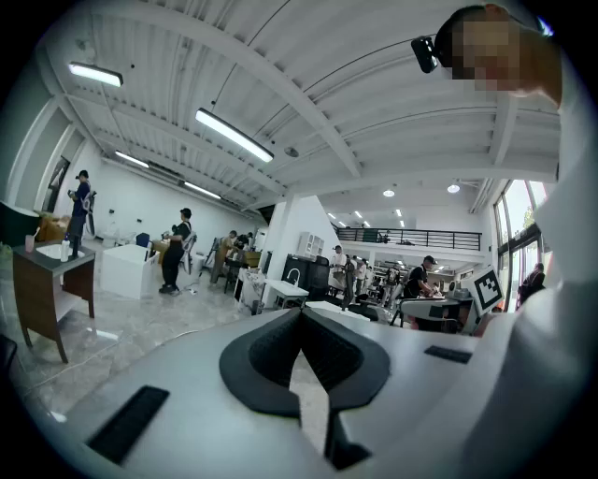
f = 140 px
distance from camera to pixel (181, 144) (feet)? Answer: The depth is 7.1ft.
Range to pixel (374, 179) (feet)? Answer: Depth: 6.0ft.
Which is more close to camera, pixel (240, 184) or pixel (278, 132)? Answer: pixel (278, 132)
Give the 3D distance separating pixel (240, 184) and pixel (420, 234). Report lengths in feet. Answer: Roughly 25.5ft in a straight line.
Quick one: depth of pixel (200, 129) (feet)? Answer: It's about 5.8ft away.
